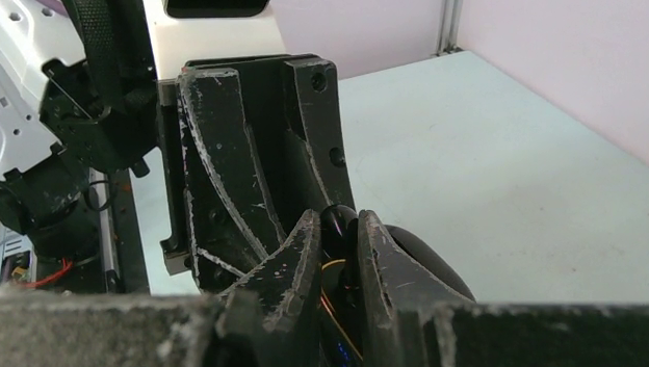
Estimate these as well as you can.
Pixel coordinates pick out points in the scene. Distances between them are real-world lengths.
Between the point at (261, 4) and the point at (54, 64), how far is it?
17.2 centimetres
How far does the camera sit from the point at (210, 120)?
16.3 centimetres
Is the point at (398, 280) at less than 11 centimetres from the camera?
yes
